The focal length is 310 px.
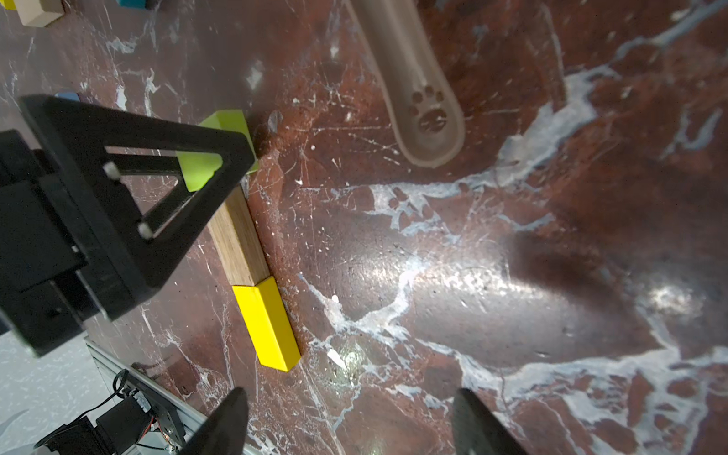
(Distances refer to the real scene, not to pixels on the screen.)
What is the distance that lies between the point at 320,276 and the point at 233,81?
4.45 inches

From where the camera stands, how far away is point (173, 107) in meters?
0.202

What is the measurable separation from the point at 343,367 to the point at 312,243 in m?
0.080

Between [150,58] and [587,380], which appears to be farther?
[150,58]

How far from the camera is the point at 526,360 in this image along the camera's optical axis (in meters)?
0.131

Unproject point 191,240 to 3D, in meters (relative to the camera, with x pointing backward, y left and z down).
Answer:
(-0.123, 0.071, 0.005)

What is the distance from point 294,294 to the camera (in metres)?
0.199

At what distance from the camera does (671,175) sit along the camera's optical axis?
0.091 meters

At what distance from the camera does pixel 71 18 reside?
23.4 cm

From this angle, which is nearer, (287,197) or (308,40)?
(308,40)

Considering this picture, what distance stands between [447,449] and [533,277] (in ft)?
0.365

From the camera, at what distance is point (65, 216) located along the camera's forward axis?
8.9 centimetres

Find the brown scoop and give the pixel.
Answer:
(387, 29)

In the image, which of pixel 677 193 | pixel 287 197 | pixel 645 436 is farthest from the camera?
pixel 287 197

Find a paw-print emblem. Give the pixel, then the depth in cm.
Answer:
(429, 113), 10.5 cm

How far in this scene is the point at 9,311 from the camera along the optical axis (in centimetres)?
8.2

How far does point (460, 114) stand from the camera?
9.3cm

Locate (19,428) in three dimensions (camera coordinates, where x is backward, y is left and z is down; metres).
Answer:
(-0.579, 0.687, 0.373)

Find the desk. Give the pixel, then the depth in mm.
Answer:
(561, 290), 115 mm

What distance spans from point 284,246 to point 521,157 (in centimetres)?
13.6
